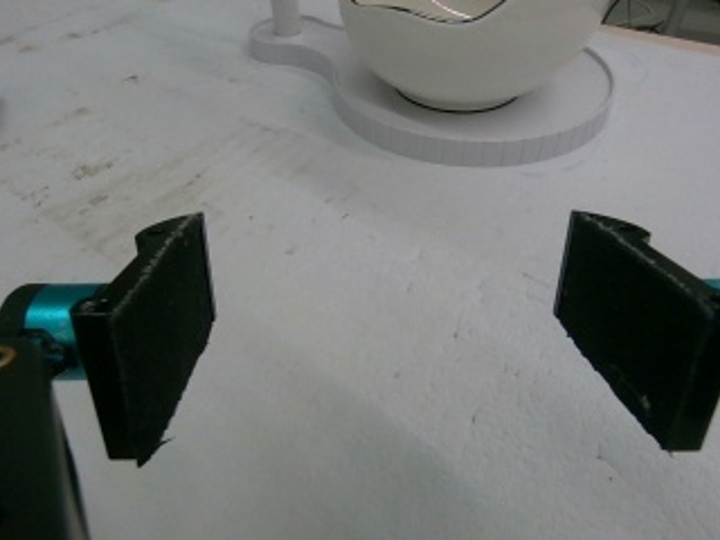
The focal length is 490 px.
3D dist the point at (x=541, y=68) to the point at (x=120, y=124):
242mm
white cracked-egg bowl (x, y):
(x=466, y=46)
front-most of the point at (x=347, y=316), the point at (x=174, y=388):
the point at (x=174, y=388)
